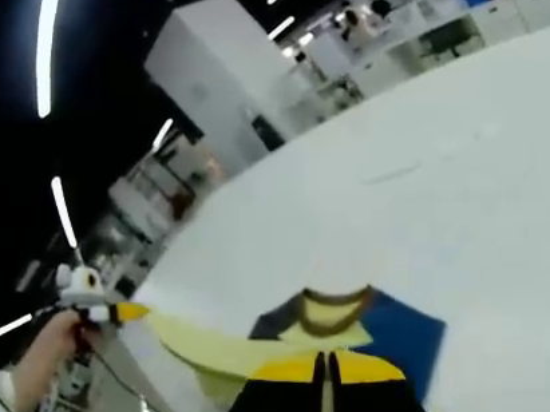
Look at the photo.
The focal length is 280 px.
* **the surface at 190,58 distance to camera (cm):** 284
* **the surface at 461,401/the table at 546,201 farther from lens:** table at 546,201
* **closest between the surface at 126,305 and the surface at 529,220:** surface at 529,220
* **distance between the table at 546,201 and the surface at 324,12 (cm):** 608
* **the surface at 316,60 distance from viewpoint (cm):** 235
